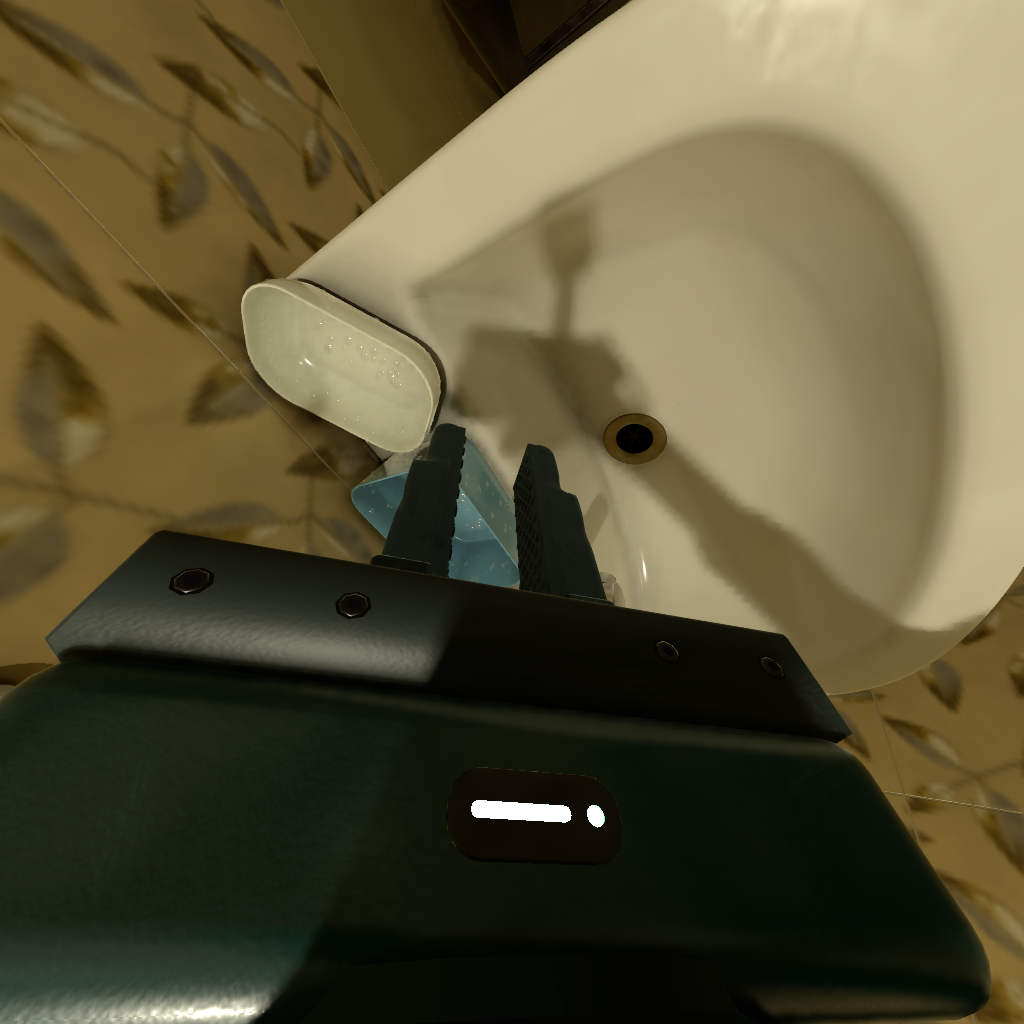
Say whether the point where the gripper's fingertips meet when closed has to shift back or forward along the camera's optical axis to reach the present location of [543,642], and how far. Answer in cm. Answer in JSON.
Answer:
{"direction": "back", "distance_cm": 9.0}

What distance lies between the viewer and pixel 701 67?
6.07 inches

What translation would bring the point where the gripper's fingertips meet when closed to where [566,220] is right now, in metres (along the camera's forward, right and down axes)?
(0.079, 0.039, -0.147)

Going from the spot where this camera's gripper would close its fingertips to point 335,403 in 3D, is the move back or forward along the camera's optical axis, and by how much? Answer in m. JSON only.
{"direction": "forward", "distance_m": 0.156}

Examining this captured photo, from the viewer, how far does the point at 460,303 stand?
11.65 inches

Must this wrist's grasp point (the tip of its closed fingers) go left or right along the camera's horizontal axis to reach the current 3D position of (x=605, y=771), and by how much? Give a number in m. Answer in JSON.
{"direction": "right", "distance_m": 0.019}

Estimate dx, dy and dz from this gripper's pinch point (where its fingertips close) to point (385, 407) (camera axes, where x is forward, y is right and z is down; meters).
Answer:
(0.164, -0.091, -0.061)

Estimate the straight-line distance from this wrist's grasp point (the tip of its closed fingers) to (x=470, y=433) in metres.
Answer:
0.170

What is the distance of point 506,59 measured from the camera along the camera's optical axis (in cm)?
54.7

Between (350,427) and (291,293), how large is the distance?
9.4 centimetres

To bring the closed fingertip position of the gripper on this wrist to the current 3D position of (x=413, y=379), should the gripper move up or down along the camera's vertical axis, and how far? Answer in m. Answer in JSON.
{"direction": "up", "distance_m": 0.076}

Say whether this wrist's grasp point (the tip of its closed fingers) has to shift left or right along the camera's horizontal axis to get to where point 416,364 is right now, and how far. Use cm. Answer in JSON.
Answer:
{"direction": "left", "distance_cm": 5.0}

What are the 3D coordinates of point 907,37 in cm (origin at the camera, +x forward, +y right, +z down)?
(13.7, 13.5, -16.1)

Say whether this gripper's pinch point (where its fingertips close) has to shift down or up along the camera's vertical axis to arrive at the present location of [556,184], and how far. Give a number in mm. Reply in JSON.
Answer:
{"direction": "up", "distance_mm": 136}

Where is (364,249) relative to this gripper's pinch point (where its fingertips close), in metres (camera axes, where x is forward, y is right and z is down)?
(0.087, -0.079, -0.135)

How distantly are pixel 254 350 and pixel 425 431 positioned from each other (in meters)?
0.129

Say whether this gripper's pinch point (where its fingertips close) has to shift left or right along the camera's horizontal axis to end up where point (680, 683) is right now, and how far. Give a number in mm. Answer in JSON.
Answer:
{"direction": "right", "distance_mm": 34}

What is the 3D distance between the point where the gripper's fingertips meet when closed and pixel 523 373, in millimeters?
248

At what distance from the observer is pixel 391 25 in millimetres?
495

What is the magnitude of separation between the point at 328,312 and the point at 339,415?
85 millimetres
